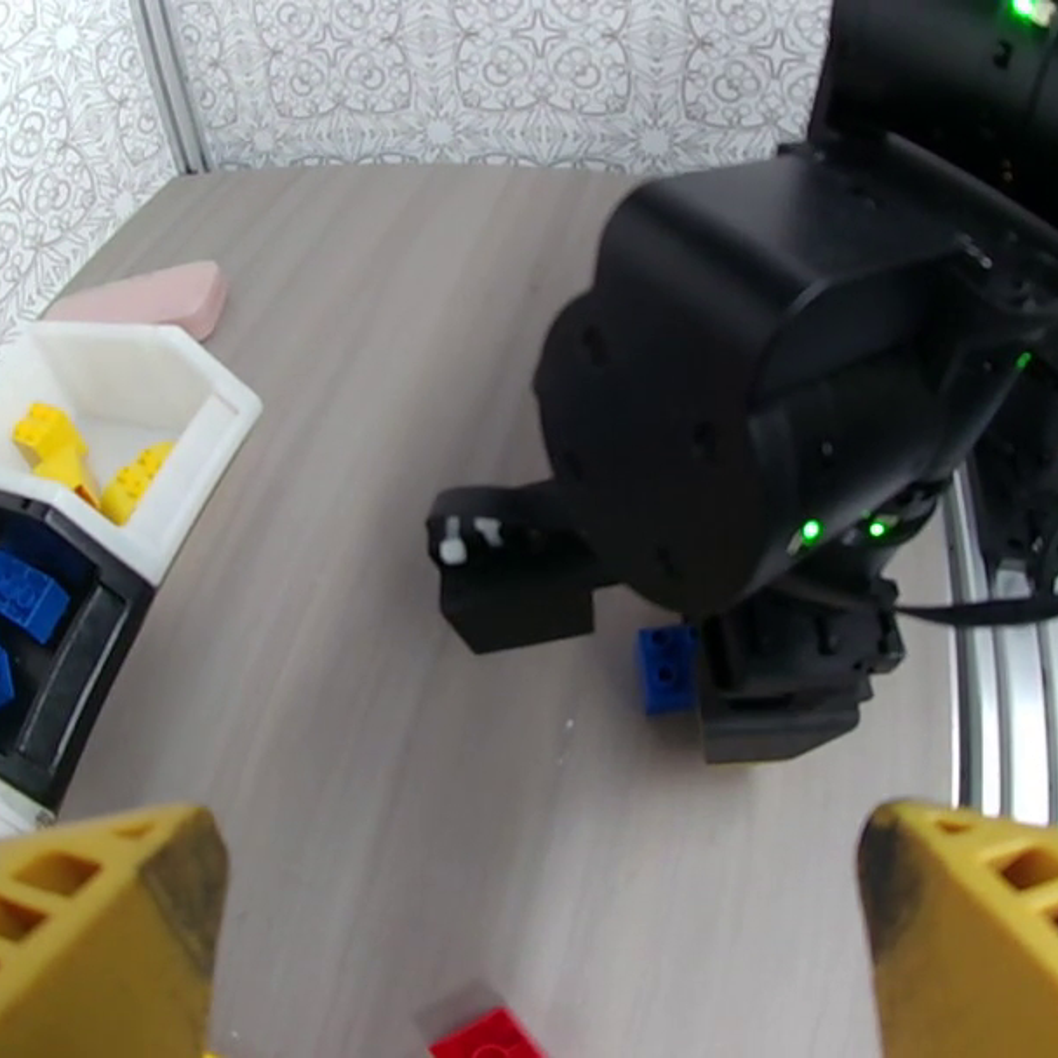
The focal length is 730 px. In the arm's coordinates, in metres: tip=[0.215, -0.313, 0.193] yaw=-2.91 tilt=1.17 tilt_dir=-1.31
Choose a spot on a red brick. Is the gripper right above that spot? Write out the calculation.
Red brick: at (479, 1037)
Going straight down, the gripper lands at: (567, 949)
Offset right in the picture ~ -0.031 m
Offset up in the picture ~ -0.036 m
Picture right, in the arm's axes = (cos(yaw), sin(yaw)) = (cos(-2.91), sin(-2.91)) = (-0.973, -0.230)
Picture up, in the arm's axes = (-sin(yaw), cos(yaw)) = (0.230, -0.973)
Move = offset right * picture right + offset up * picture up = -0.031 * (-0.973, -0.230) + (-0.036) * (0.230, -0.973) = (0.022, 0.042) m
Target = tip + move = (0.215, -0.313) + (0.022, 0.042) = (0.237, -0.271) m
Distance to move = sqrt(0.022**2 + 0.042**2) = 0.047 m
Lined up (within 0.02 m)? 0.047 >= 0.02, so no
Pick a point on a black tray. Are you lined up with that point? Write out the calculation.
Black tray: at (96, 648)
Going straight down, the gripper lands at: (567, 949)
Offset right in the picture ~ -0.207 m
Offset up in the picture ~ 0.108 m
Picture right, in the arm's axes = (cos(yaw), sin(yaw)) = (cos(-2.91), sin(-2.91)) = (-0.973, -0.230)
Picture up, in the arm's axes = (-sin(yaw), cos(yaw)) = (0.230, -0.973)
Move = offset right * picture right + offset up * picture up = -0.207 * (-0.973, -0.230) + 0.108 * (0.230, -0.973) = (0.226, -0.057) m
Target = tip + move = (0.215, -0.313) + (0.226, -0.057) = (0.441, -0.370) m
Distance to move = sqrt(0.226**2 + (-0.057)**2) = 0.233 m
Lined up (within 0.02 m)? 0.233 >= 0.02, so no
